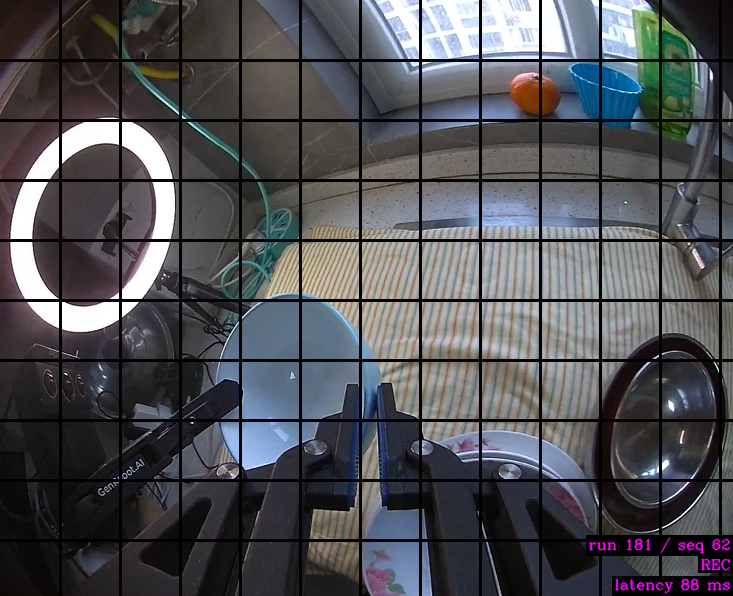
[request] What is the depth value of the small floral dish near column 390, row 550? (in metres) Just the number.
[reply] 0.174
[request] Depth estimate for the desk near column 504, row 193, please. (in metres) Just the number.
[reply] 0.344
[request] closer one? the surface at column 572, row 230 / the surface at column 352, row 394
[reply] surface at column 352, row 394
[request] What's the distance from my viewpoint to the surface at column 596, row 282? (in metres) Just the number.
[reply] 0.216
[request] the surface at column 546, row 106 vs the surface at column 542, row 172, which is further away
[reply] surface at column 542, row 172
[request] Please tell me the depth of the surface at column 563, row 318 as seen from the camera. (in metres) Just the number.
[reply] 0.220
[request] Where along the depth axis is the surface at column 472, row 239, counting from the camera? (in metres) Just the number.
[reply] 0.304
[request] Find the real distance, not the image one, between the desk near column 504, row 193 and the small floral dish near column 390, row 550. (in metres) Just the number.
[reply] 0.443
